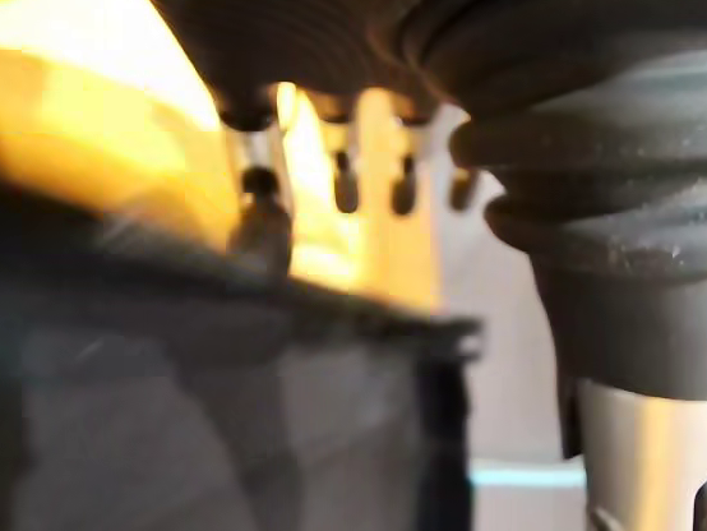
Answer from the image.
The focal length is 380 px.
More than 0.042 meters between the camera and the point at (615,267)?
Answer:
yes
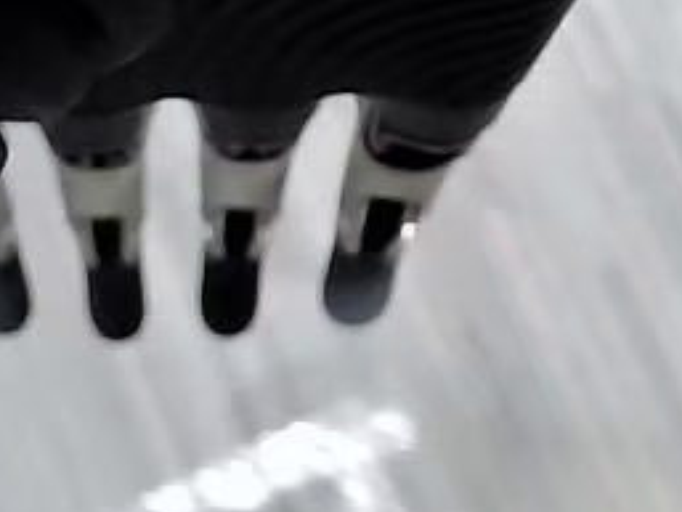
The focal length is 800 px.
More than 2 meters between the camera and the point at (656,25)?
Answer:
no
